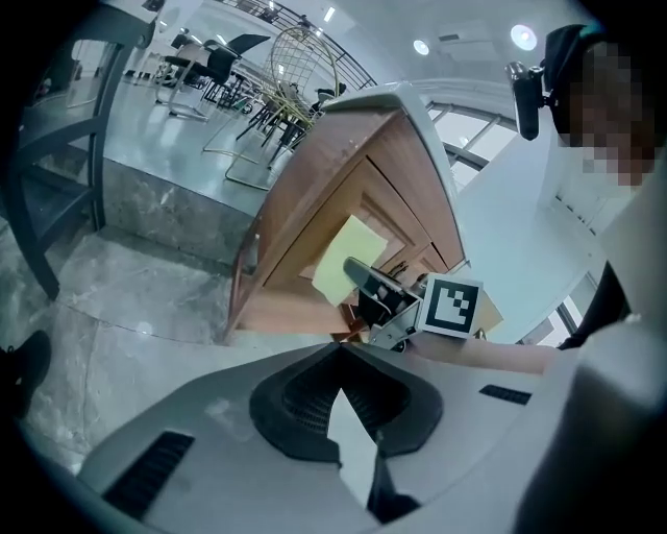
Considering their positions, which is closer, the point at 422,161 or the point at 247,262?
the point at 422,161

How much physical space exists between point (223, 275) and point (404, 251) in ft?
2.341

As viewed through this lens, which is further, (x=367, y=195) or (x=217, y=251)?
(x=217, y=251)

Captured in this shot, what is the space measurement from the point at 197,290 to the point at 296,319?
41.5cm

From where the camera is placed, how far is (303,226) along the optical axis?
0.218 metres

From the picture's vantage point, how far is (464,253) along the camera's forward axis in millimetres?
442

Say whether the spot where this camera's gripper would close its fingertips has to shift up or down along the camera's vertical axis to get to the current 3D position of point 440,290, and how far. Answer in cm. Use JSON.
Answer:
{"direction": "up", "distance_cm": 2.7}

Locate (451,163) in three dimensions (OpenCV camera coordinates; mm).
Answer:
(2580, -2294, 2680)

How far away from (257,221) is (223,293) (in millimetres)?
347

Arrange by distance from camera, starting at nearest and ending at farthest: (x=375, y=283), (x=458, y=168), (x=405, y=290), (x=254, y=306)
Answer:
(x=405, y=290)
(x=375, y=283)
(x=254, y=306)
(x=458, y=168)

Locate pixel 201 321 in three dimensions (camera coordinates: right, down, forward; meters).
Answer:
(-0.481, 0.201, 0.444)

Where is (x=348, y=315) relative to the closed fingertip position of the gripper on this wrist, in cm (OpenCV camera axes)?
(5.5, 20.3, 67.5)

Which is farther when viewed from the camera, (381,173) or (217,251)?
(217,251)

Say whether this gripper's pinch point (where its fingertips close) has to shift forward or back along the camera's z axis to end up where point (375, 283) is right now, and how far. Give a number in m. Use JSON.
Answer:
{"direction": "forward", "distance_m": 0.096}

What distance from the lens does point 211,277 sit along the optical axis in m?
0.565

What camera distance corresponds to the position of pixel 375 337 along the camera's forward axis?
0.205 metres

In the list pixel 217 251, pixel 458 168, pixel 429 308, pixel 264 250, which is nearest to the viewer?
pixel 429 308

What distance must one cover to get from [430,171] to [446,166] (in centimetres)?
3.0

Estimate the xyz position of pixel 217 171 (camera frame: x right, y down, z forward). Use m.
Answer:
(-0.553, -0.438, 0.564)

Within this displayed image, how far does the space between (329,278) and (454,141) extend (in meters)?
4.785

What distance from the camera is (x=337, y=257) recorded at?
0.837ft

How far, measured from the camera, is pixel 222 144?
78.0 centimetres

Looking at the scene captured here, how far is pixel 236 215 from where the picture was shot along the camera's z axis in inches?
20.38

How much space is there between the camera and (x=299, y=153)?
1.180 ft

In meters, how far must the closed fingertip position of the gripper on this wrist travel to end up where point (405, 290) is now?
0.106

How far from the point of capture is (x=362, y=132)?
162mm

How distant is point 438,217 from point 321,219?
24.0 centimetres
